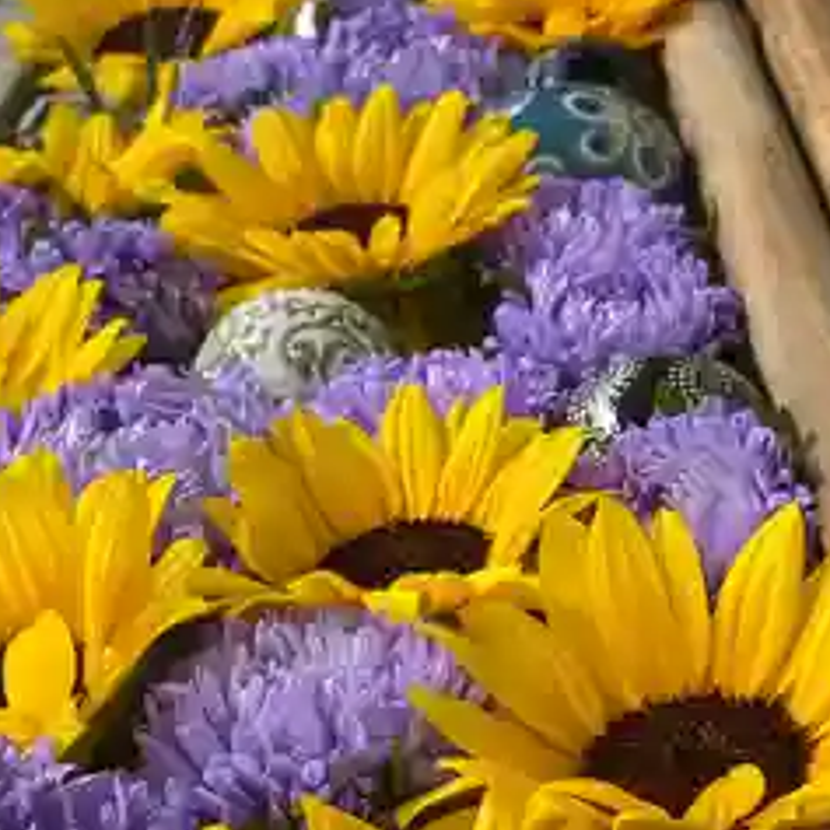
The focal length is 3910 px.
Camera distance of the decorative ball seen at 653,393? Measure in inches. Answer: 41.3 inches, roughly.
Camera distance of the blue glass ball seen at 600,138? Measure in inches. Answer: 49.8 inches, roughly.
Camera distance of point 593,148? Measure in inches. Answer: 49.7 inches, roughly.
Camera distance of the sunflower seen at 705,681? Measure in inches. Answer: 35.8 inches, roughly.
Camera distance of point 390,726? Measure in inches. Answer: 35.1 inches, roughly.
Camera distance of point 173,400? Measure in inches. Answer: 41.6 inches, roughly.
